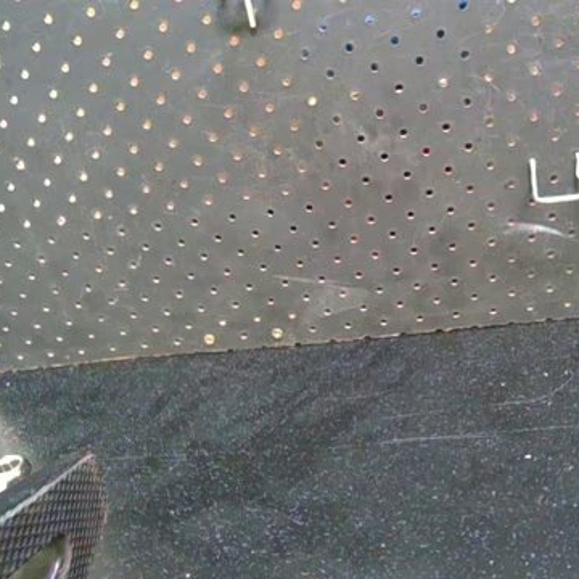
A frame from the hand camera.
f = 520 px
how far left-right is the pegboard seen at <168, 182> relative to the hand
Answer:
left 0.130 meters
Tell me how much farther the gripper must advance to line up with the pegboard seen at <168, 182>.
Answer:
0.256 meters
